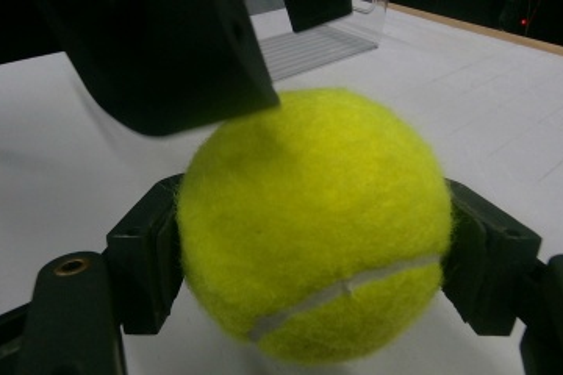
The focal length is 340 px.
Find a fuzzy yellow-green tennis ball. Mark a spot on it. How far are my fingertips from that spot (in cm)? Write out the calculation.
Where the fingertips would meet: pixel (304, 207), depth ≈ 11.2 cm
Fuzzy yellow-green tennis ball: pixel (313, 200), depth ≈ 4.9 cm
Forward = object depth − fingertip depth = 4.9 − 11.2 = -6.3 cm
Right of the fingertips ≈ -0.4 cm
Down from the fingertips ≈ -0.5 cm
Straight-line distance = √(forward² + right² + down²) = √((-6.3)² + (-0.4)² + (-0.5)²) = 6.3 cm
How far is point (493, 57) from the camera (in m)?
0.34
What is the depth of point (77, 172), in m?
0.20
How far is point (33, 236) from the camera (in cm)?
16.7
